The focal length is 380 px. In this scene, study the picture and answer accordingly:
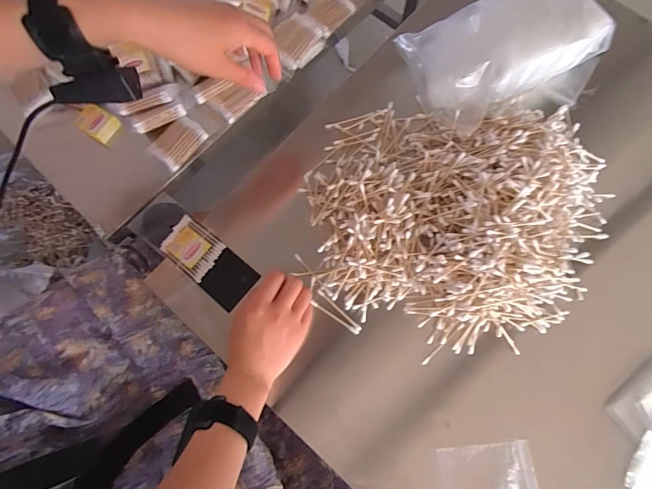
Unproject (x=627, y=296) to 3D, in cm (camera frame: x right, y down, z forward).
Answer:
(57.7, 9.9, 72.6)

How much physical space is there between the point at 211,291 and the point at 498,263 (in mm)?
343

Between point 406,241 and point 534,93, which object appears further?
point 534,93

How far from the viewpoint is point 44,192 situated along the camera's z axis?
915 millimetres

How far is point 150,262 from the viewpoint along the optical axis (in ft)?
1.73

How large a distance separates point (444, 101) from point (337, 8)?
9.39 inches

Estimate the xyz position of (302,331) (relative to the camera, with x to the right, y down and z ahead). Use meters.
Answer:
(-0.027, 0.101, 0.442)

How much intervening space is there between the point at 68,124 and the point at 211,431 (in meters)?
0.51

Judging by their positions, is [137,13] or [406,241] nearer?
[137,13]

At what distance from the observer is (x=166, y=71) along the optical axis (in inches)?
22.44

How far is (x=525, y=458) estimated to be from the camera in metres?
0.43

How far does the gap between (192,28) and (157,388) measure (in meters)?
0.42

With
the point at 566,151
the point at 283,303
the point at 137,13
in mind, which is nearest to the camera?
the point at 137,13

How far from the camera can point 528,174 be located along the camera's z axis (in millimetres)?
460

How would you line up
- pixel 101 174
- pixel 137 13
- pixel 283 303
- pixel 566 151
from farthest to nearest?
pixel 101 174, pixel 566 151, pixel 283 303, pixel 137 13

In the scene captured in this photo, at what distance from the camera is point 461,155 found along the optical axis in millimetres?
471

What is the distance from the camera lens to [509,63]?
18.74 inches

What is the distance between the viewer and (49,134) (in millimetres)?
573

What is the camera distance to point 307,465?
1.621 feet

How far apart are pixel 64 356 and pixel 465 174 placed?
0.53 metres

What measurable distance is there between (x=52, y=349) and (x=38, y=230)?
0.59m

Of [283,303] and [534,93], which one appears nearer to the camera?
[283,303]

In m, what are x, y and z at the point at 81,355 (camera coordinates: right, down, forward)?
(-0.298, 0.135, 0.462)
